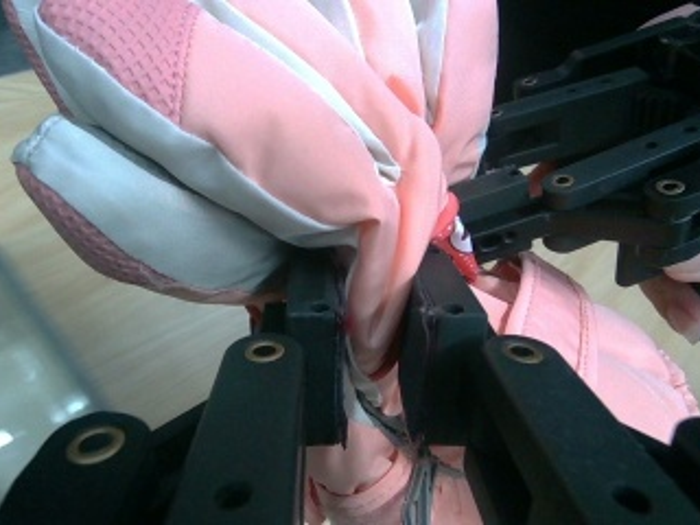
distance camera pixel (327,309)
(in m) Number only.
0.080
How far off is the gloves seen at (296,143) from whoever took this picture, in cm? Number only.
7.6
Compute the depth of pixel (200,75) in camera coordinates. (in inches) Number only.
2.8
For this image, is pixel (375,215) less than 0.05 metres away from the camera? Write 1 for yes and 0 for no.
0
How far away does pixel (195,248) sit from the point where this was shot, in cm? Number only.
8.3
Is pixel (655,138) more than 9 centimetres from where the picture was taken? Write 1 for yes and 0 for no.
1
